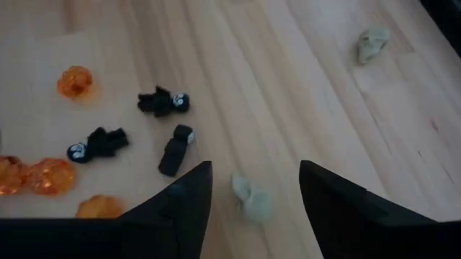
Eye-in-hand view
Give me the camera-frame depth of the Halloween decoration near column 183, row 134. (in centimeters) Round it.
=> 15
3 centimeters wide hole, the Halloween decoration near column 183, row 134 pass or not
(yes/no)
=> Yes
